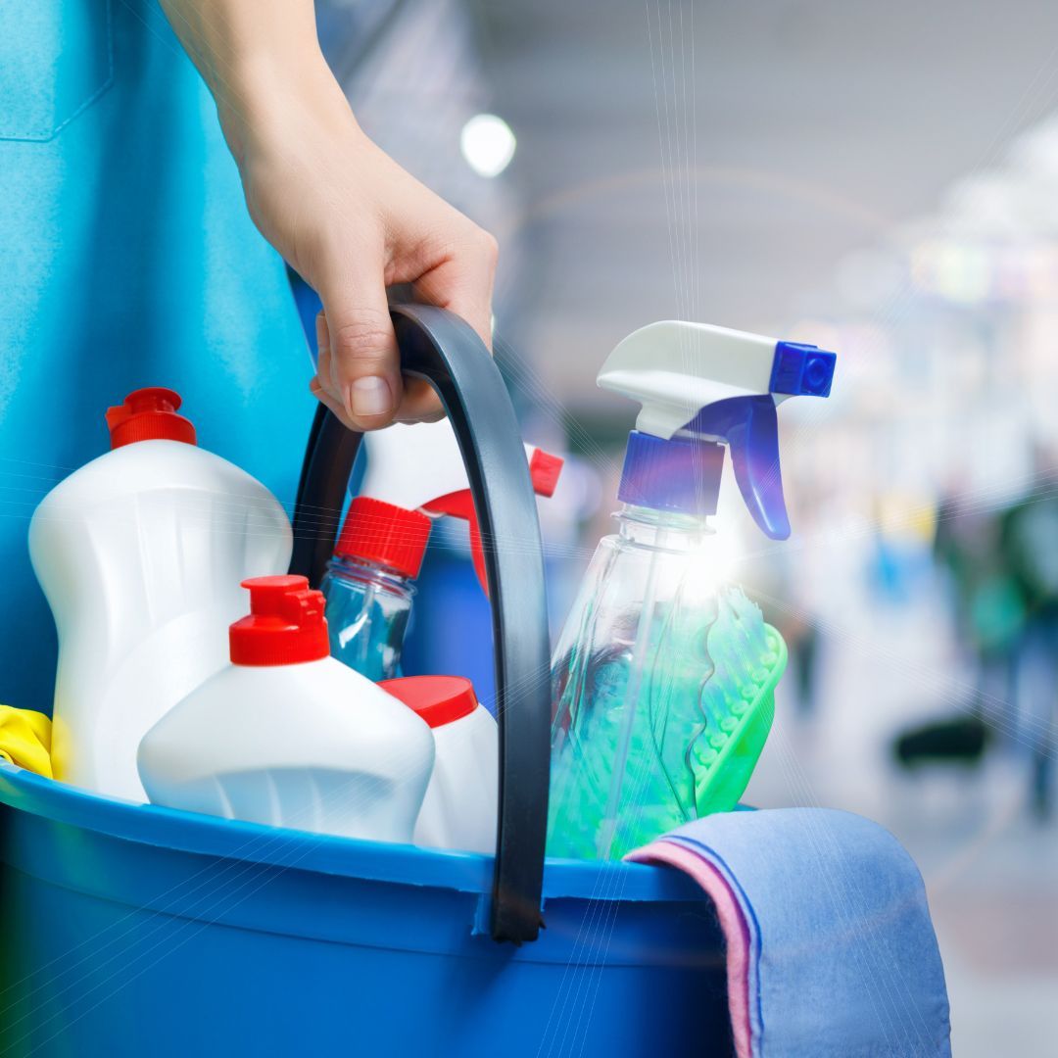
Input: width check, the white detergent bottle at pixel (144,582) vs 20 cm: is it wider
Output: No
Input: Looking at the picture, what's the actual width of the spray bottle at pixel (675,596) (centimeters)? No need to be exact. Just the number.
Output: 9
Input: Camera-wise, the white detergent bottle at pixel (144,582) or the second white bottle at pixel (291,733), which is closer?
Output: second white bottle
